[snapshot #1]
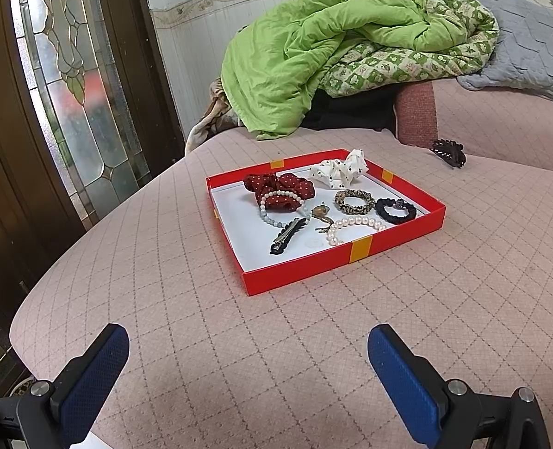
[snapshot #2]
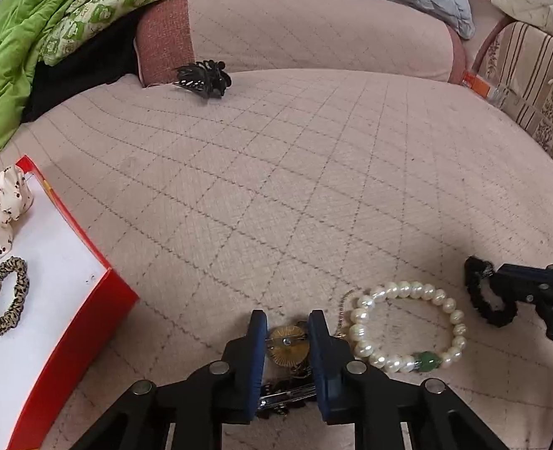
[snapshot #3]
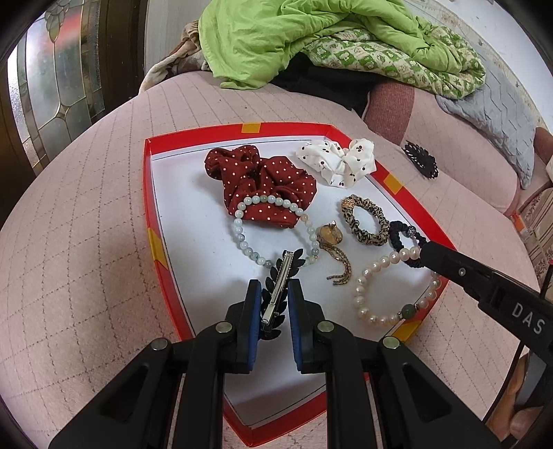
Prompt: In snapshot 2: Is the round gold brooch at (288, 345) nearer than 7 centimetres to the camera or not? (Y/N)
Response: N

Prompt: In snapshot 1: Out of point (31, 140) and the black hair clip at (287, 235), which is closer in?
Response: black hair clip at (287, 235)

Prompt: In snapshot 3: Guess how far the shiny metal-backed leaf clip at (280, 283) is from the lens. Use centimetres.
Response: 12.8

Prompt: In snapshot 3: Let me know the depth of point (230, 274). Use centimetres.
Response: 14.2

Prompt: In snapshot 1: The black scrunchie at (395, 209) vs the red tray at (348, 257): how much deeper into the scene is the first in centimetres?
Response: 8.2

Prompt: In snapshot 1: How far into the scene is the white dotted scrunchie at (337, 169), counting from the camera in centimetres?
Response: 42.6

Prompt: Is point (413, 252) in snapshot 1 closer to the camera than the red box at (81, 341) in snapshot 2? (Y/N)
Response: N

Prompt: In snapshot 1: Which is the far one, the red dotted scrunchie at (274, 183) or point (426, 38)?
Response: point (426, 38)

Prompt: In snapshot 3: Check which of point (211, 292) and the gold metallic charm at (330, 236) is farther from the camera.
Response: gold metallic charm at (330, 236)

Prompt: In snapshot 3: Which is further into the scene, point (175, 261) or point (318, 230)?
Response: point (318, 230)

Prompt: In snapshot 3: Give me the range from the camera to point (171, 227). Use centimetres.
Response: 15.4

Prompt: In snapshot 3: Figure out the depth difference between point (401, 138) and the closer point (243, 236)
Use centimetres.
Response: 29.6

